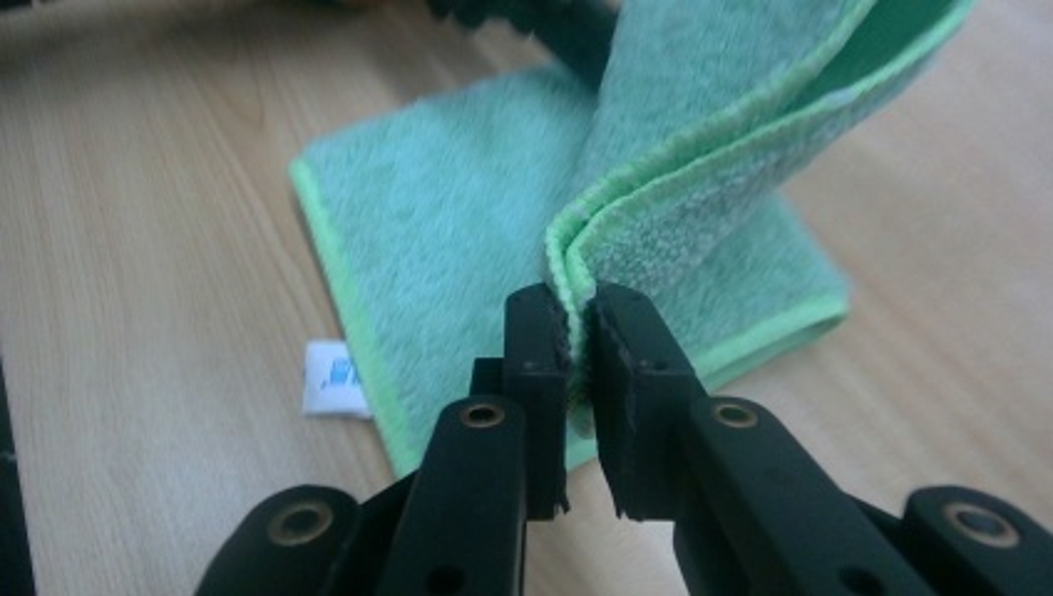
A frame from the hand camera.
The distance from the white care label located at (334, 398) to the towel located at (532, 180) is 8.9 centimeters.
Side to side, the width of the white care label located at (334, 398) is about 1.5 centimeters.
